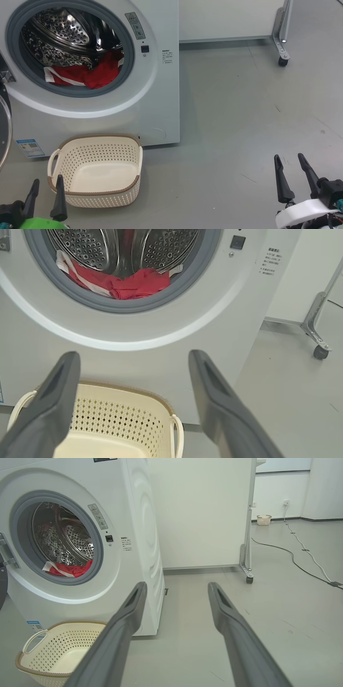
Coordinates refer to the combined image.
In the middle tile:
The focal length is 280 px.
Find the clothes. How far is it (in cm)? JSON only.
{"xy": [120, 281], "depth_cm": 56.9}
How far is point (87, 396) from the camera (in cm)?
58.5
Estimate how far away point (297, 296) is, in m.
1.129
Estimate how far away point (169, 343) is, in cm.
54.8
